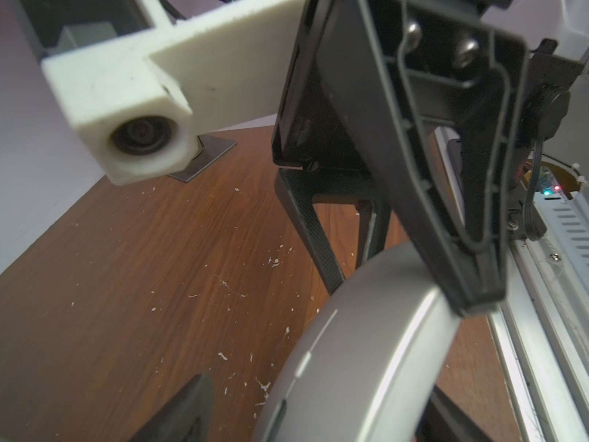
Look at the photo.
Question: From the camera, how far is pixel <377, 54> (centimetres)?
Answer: That's 6.1 centimetres.

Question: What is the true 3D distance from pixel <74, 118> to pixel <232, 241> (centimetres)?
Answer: About 34.0 centimetres.

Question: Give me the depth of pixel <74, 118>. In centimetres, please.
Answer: Roughly 7.3 centimetres from the viewpoint.

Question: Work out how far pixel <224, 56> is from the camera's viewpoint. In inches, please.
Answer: It's roughly 3.7 inches from the lens.

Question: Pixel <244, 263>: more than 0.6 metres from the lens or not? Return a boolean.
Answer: false

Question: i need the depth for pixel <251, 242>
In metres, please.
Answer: I'd say 0.391 metres.

